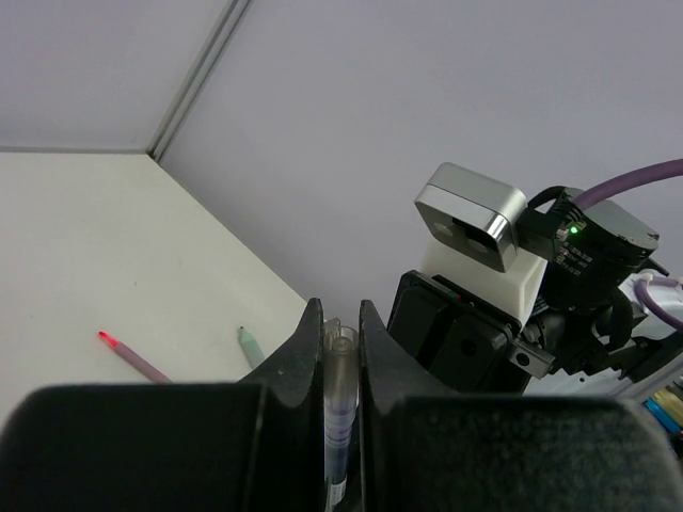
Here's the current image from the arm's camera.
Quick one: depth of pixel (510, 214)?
16.5 centimetres

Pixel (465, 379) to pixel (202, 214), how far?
72.7 centimetres

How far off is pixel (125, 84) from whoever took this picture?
72.8 centimetres

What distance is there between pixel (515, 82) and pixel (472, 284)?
61.9 centimetres

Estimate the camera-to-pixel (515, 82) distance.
69.5 centimetres

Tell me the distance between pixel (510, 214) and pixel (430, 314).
5.8 centimetres

